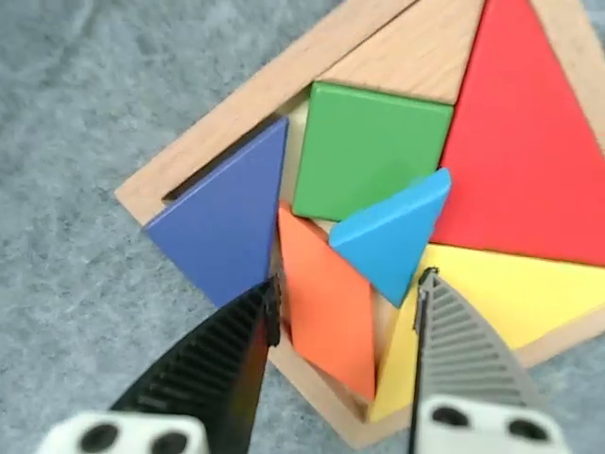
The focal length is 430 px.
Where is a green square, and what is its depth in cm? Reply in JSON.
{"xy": [369, 151], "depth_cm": 10.8}
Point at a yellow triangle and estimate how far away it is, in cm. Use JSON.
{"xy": [492, 293], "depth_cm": 12.3}
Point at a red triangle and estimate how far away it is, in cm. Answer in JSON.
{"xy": [515, 142], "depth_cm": 10.6}
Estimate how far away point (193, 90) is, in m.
0.115
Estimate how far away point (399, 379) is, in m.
0.136
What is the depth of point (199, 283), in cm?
12.7
